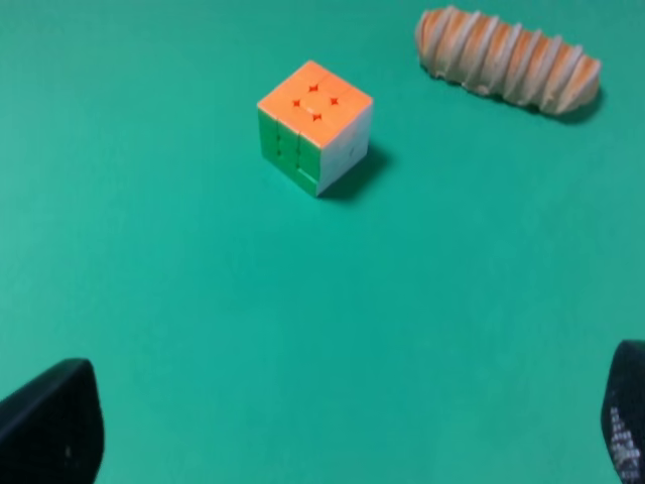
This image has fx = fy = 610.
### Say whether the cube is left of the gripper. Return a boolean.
True

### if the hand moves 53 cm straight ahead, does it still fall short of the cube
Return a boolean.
False

